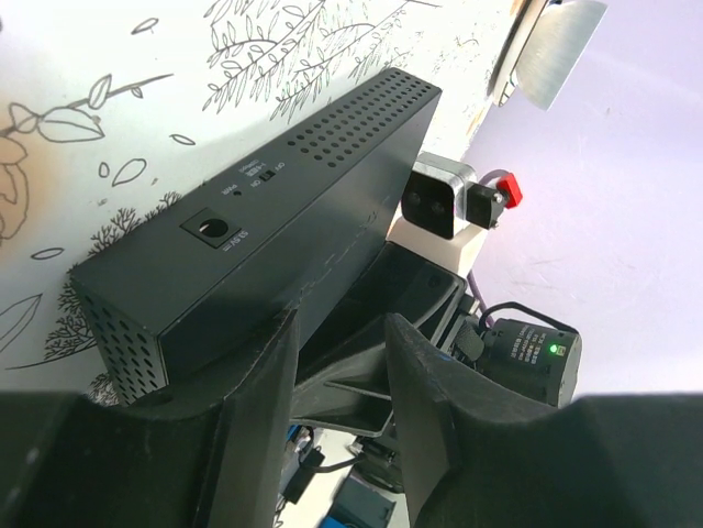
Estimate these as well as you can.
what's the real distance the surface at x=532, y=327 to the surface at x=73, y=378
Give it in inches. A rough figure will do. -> About 11 in.
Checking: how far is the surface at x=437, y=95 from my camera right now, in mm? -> Depth: 191 mm.
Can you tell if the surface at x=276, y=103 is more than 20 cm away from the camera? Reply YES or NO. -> NO.
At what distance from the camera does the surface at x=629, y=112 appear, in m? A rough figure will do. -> Roughly 0.59 m.
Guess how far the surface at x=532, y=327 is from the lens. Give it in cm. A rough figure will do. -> Close to 30 cm.
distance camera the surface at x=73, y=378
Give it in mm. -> About 105 mm from the camera.
